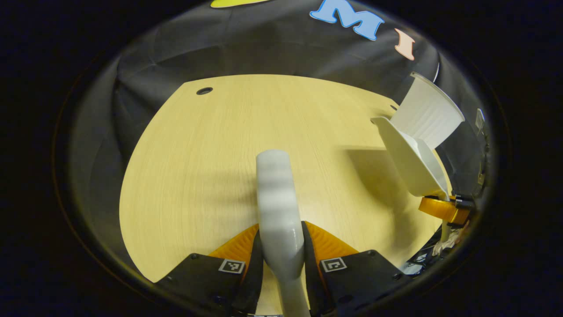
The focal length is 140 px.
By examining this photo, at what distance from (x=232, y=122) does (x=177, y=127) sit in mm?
150

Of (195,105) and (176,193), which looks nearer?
(176,193)

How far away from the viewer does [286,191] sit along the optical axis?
12.7cm

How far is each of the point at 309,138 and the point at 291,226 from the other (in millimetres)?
222

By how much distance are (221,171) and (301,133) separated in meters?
0.18

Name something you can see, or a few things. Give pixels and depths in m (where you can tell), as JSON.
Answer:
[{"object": "bin", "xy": [429, 114]}, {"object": "dustpan", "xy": [408, 163]}, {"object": "wooden table", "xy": [198, 167], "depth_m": 0.221}, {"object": "small broom", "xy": [276, 193], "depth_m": 0.124}]

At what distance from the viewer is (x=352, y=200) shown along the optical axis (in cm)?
22.2

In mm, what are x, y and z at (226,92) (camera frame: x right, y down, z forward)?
(-172, -240, 366)

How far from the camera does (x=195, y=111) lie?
30.3 cm

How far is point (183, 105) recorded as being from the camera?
1.047 ft

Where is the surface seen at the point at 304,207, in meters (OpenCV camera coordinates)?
(0.037, 0.087, 0.210)

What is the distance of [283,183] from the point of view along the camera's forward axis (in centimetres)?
13.1

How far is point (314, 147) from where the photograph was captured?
0.915 feet

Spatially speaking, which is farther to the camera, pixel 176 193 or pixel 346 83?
pixel 346 83

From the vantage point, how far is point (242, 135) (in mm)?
271

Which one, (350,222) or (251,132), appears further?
(251,132)

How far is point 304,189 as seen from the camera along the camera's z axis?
0.747 ft

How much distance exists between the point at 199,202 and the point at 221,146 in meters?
0.13
